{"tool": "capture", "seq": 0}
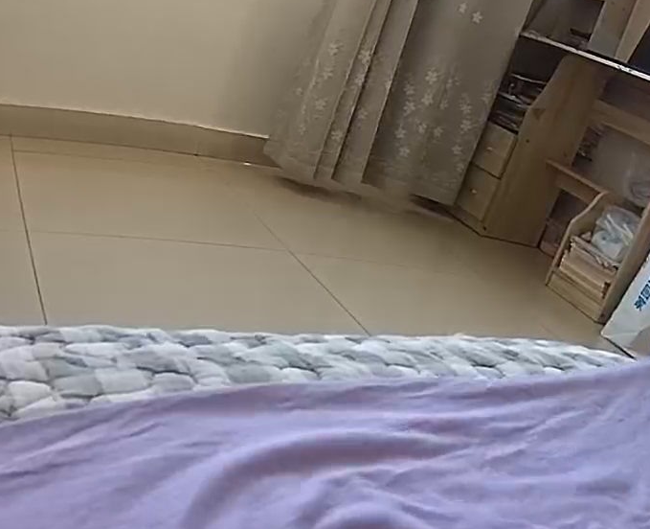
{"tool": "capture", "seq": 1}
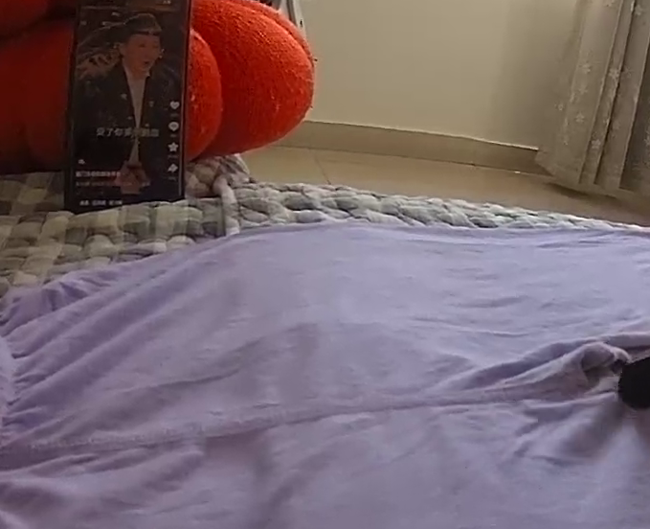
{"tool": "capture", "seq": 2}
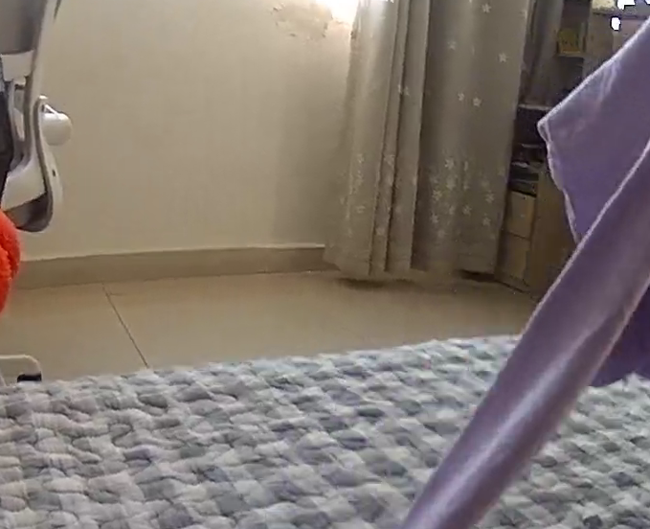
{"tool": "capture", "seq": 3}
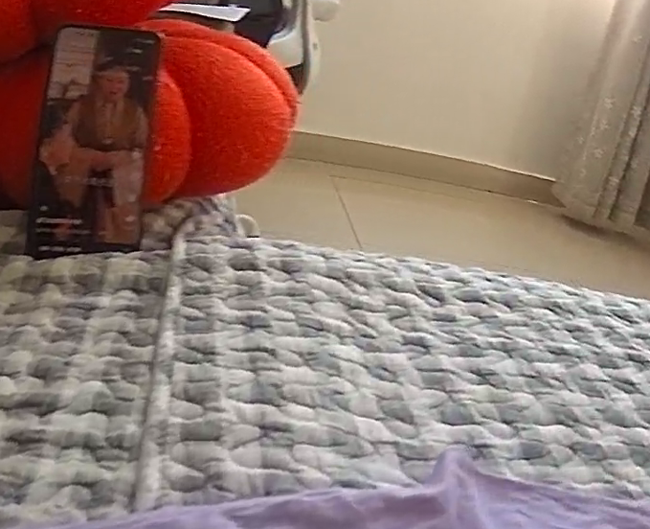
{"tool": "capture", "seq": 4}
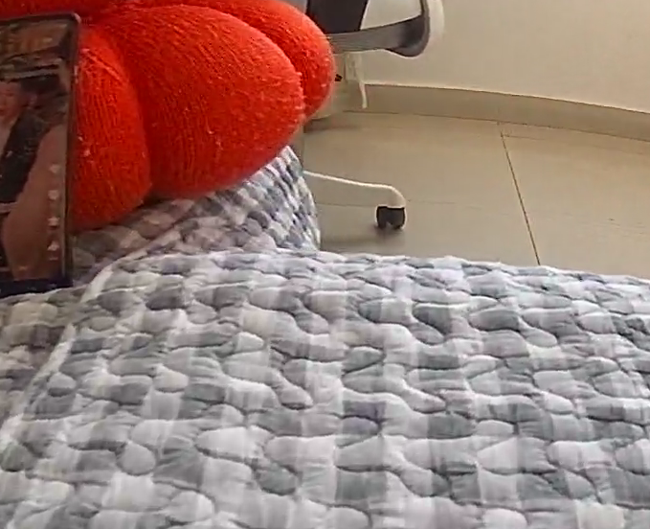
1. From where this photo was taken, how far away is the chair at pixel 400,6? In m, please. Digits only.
1.04
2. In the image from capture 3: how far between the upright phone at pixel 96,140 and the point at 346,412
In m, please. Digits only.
0.26
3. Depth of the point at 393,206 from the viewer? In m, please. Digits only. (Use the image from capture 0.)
2.35
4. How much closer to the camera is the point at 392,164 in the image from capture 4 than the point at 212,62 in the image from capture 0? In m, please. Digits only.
0.38
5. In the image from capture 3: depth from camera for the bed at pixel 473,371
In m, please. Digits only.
0.38
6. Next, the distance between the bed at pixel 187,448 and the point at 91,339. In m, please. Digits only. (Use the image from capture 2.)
1.47
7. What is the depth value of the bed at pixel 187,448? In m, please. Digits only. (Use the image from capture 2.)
0.40
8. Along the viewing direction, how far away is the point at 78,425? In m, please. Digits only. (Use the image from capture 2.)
0.42
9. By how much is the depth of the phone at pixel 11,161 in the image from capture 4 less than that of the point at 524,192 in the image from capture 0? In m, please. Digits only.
2.03
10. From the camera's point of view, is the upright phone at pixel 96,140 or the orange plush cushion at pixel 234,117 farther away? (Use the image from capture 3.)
orange plush cushion
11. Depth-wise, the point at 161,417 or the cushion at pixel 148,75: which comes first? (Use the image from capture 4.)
point at 161,417
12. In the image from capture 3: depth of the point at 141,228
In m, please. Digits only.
0.47
